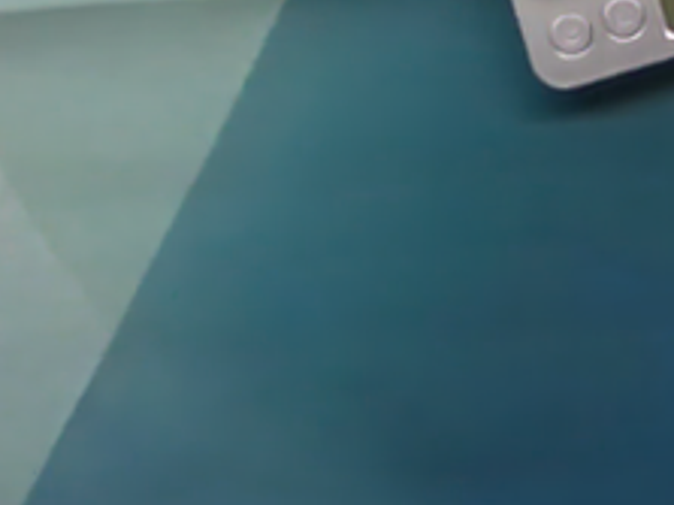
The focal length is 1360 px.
| direct distance the point at (627, 128)–the point at (400, 309) (mm) | 70 |
| true distance the point at (161, 231) to the point at (630, 485) (mm) | 130 |
| dist the point at (536, 46) to the point at (454, 382) (mm) | 86 |
